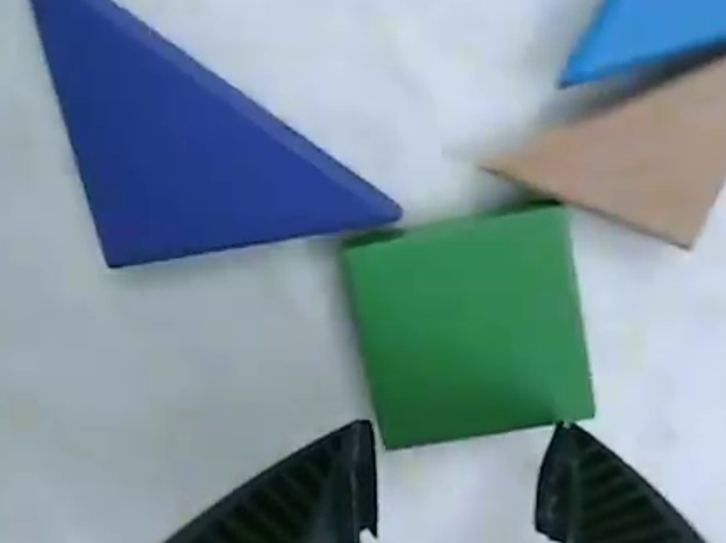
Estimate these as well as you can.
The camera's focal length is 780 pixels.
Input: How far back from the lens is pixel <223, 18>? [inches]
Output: 4.8
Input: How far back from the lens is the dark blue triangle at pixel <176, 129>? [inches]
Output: 4.7
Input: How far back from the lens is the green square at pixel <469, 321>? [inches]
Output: 4.8
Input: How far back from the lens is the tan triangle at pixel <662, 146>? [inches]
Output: 4.3
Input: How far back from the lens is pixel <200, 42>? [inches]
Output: 4.9
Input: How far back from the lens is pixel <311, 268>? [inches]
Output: 5.2
